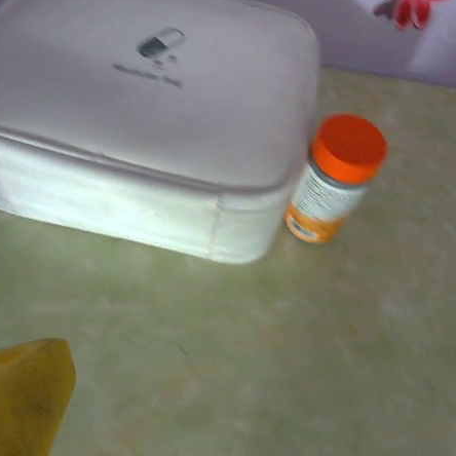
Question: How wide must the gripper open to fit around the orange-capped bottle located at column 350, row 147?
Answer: About 1.8 inches.

